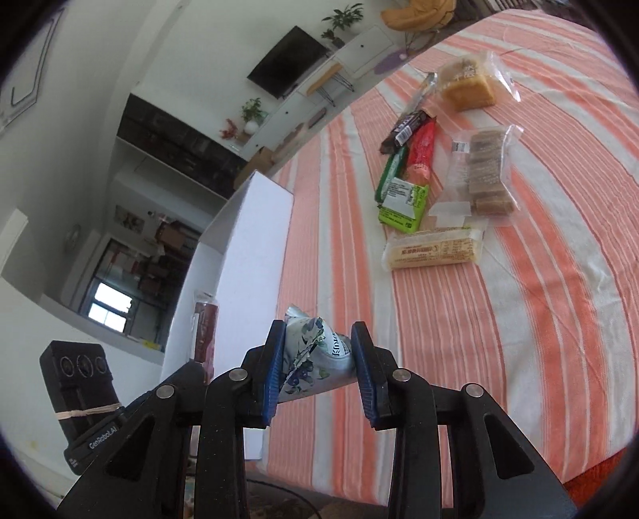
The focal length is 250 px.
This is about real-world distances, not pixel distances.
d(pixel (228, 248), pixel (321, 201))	16.9 cm
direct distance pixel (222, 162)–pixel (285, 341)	349.4 cm
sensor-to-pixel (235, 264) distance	35.2 cm
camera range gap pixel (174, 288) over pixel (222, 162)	97.0 cm
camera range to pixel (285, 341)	10.9 cm
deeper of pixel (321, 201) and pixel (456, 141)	Pixel (321, 201)
